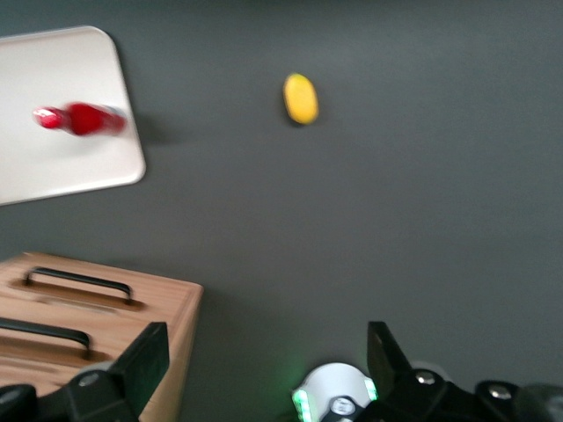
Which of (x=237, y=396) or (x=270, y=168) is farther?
(x=237, y=396)

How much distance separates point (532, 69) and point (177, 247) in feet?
2.510

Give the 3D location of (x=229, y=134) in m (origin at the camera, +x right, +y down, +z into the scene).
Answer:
(-0.103, -0.142, 0.623)

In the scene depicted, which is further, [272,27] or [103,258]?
[103,258]

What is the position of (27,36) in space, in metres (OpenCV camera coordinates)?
(-0.430, -0.292, 0.561)

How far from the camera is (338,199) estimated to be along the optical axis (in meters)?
0.666

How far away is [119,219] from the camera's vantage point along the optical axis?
0.639 metres

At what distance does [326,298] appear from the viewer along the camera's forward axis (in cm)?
71.0

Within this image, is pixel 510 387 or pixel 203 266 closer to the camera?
pixel 510 387

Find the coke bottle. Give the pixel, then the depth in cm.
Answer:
[81, 118], 48.0 cm

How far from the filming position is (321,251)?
687mm

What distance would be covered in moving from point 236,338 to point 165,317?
0.214 metres

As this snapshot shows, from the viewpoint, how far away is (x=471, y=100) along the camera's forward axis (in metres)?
0.646

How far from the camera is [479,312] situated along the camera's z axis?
0.749m

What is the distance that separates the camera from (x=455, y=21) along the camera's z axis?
61.2 centimetres

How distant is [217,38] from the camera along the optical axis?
586 mm

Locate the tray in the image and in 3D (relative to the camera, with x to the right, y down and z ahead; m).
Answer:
(53, 163), at (-0.419, -0.088, 0.606)

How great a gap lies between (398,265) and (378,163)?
218mm

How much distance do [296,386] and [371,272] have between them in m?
0.307
